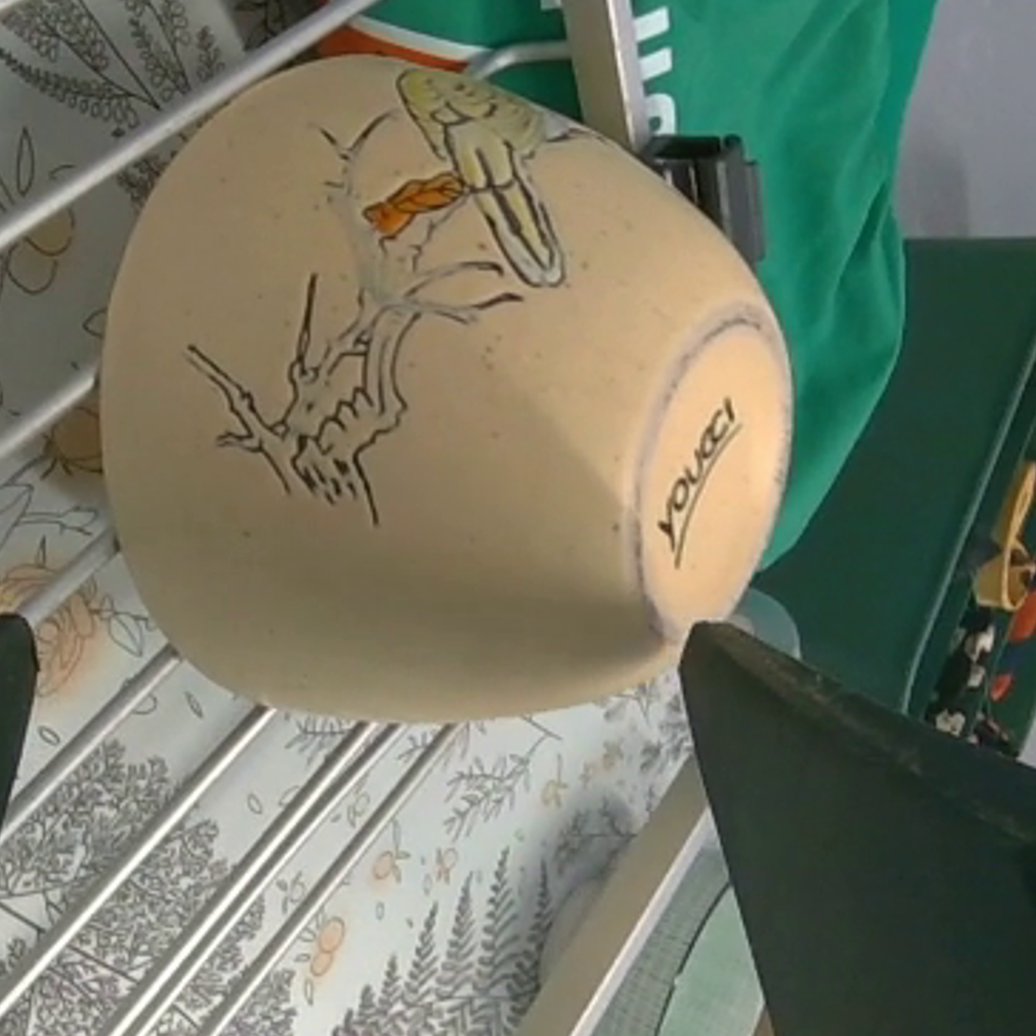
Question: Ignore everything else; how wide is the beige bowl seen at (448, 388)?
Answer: about 3.9in

